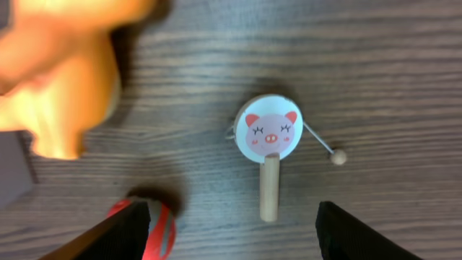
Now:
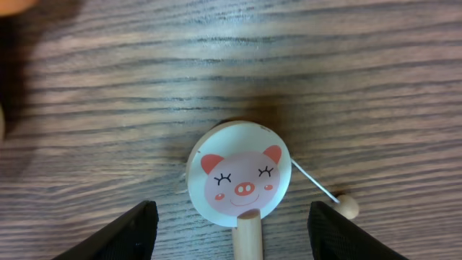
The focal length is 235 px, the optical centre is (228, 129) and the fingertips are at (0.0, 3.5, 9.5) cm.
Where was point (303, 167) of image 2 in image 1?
[311, 128]
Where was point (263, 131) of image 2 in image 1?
[285, 101]
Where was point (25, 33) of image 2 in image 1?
[132, 28]
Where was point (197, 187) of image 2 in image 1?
[241, 135]
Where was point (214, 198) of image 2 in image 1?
[251, 142]
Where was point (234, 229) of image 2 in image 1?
[262, 164]
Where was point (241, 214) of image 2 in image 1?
[268, 155]
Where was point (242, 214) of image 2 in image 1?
[268, 155]
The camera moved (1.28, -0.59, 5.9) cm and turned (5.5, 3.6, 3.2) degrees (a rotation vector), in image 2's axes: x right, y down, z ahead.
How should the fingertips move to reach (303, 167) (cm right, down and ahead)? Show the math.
Match in image 1: (311, 128)
Lens distortion: small
Without the rotation = (311, 128) rotated by (-5.5, -3.6, -3.2) degrees = (295, 146)
Parallax in y = 146 - 167 = -21 px
Pixels from centre = 146 - 129 = 17 px
Depth = (focal length × move down - pixels from centre × move ahead) / parallax = (235 × (-0.59) - 17 × 5.9) / (-21) = (-138.65 - 100.3) / (-21) = -238.95 / (-21) = 11.4 cm
Right of the camera = (x - centre x) × depth / focal length = (303 - 228) × 11.4 / 235 = 3.6 cm
Down from the camera = (y - centre y) × depth / focal length = (167 - 129) × 11.4 / 235 = 1.8 cm
Offset = (right, down, depth) - fingertips = (3.6, 1.8, 11.4) - (0.0, 3.5, 9.5) = (3.6, -1.7, 1.9) cm
Between the fingers? no
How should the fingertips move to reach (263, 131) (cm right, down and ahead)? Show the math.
Match in image 1: (285, 101)
Lens distortion: small, but the point shifts too little to triangulate reliably
Depth ≈ 10.0 cm
Right of the camera = (x - centre x) × depth / focal length = (263 - 228) × 10.0 / 235 = 1.5 cm
Down from the camera = (y - centre y) × depth / focal length = (131 - 129) × 10.0 / 235 = 0.1 cm
Offset = (right, down, depth) - fingertips = (1.5, 0.1, 10.0) - (0.0, 3.5, 9.5) = (1.5, -3.4, 0.5) cm
Between the fingers? no
